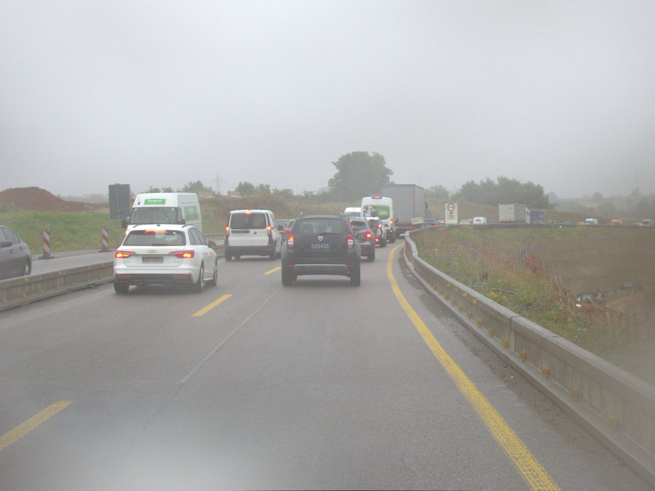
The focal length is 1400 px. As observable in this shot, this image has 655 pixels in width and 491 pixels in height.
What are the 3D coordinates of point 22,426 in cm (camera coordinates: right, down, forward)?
(-226, 133, 1045)

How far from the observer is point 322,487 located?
8056 millimetres

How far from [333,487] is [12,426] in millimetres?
3353

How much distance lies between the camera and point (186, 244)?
27.7 meters

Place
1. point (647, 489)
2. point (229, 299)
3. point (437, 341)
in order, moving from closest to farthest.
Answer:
point (647, 489) → point (437, 341) → point (229, 299)

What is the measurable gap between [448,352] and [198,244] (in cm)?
1260

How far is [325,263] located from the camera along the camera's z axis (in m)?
30.9

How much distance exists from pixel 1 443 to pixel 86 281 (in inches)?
801

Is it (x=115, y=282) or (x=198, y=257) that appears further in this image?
(x=115, y=282)

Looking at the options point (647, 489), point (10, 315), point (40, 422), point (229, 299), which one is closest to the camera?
point (647, 489)

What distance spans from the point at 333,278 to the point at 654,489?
879 inches

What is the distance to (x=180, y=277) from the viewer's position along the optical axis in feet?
89.7

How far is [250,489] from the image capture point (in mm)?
8093

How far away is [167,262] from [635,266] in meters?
20.6

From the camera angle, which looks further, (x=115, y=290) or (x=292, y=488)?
(x=115, y=290)

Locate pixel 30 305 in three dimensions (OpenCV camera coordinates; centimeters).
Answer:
(-519, 104, 2457)

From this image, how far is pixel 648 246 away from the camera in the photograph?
24.2ft

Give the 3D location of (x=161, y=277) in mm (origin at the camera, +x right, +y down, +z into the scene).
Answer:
(-3255, 623, 27598)

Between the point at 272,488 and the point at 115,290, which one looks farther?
the point at 115,290

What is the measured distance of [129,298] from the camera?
1082 inches

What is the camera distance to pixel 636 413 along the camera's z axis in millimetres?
7727

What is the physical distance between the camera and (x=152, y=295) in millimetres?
27652

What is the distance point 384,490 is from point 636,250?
194 centimetres
